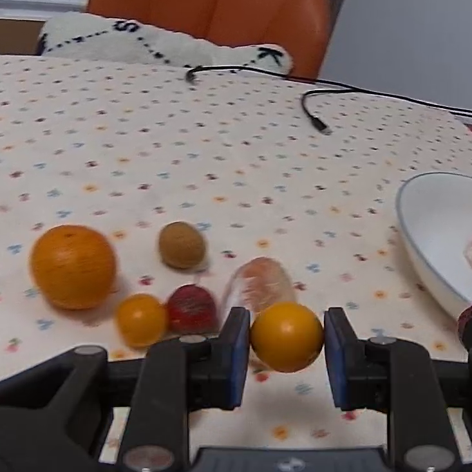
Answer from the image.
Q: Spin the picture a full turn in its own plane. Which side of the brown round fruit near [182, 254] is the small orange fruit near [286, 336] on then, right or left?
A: right
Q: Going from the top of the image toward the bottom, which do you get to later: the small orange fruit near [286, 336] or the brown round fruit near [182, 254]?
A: the small orange fruit
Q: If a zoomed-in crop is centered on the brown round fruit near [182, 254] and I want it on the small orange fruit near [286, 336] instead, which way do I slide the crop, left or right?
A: right
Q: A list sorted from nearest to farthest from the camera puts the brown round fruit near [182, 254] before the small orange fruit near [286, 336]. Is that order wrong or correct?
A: wrong
